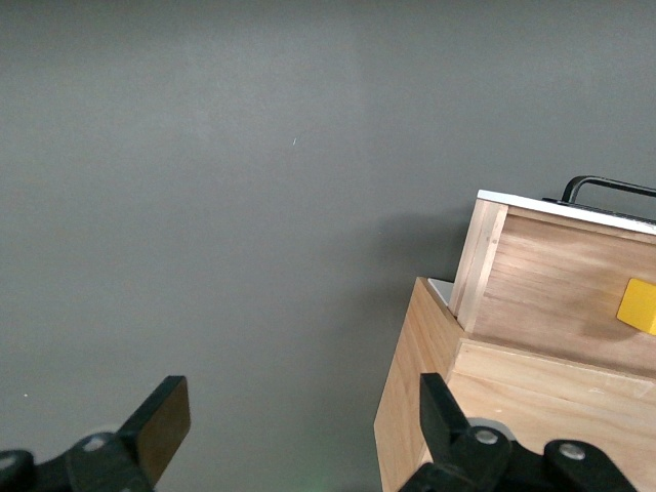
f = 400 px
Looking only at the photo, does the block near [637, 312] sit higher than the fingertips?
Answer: Yes.
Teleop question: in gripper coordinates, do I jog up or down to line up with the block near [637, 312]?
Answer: Down.
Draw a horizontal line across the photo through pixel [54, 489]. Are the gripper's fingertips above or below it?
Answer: Above.
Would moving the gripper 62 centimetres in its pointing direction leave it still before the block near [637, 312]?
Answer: No.
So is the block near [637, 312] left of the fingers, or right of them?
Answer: Right.
